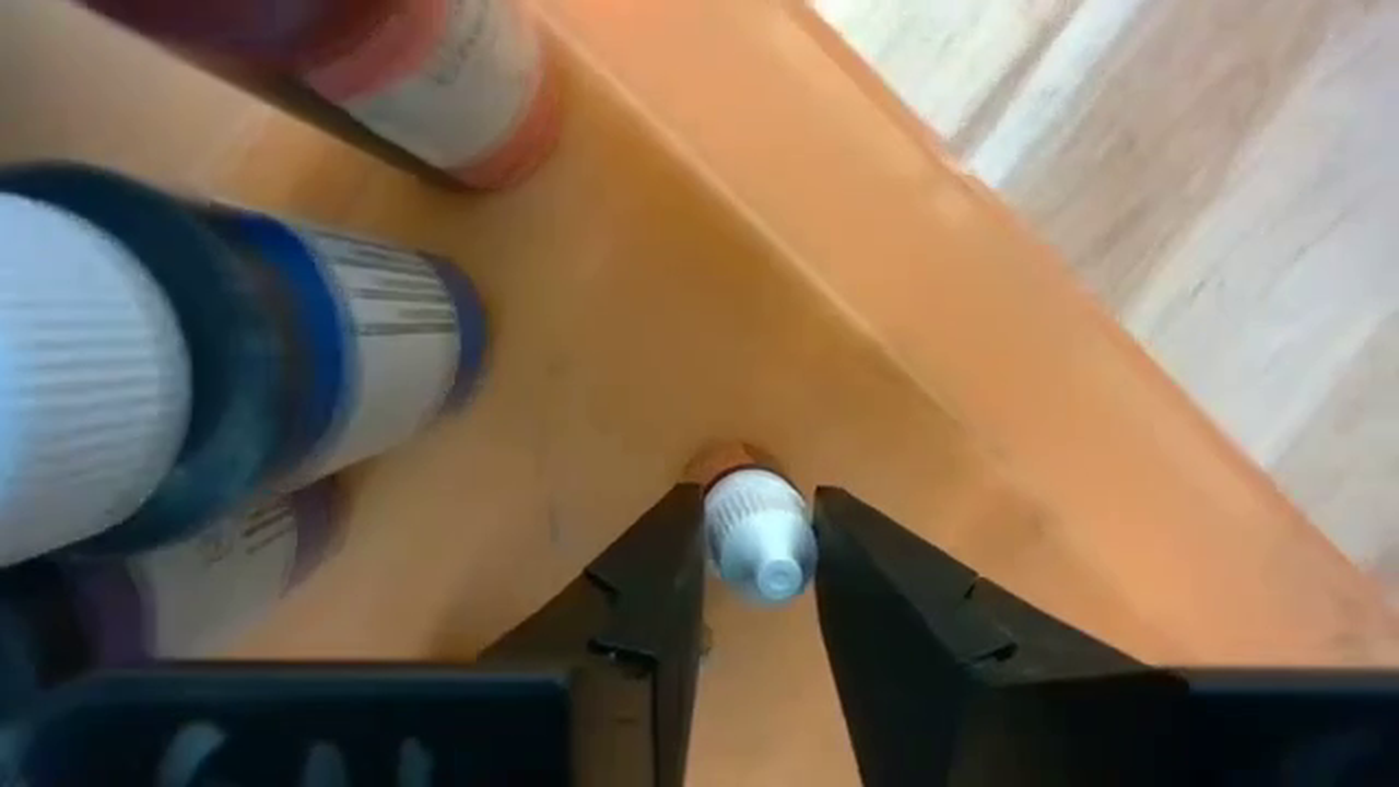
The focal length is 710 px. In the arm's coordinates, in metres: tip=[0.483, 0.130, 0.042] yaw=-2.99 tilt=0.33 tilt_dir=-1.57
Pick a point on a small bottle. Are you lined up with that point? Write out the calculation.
Small bottle: at (420, 75)
Spot straight below the gripper: (770, 523)
Gap right in the image: about -0.044 m
Gap up in the image: about 0.058 m
Image right, in the arm's axes = (cos(yaw), sin(yaw)) = (cos(-2.99), sin(-2.99)) = (-0.989, -0.151)
Image up, in the arm's axes = (-sin(yaw), cos(yaw)) = (0.151, -0.989)
Move = gap right * image right + gap up * image up = -0.044 * (-0.989, -0.151) + 0.058 * (0.151, -0.989) = (0.052, -0.051) m
New position = tip + move = (0.483, 0.130) + (0.052, -0.051) = (0.535, 0.079) m
Distance to move = sqrt(0.052^2 + (-0.051)^2) = 0.073 m
Lined up (within 0.02 m)? 0.073 >= 0.02, so no
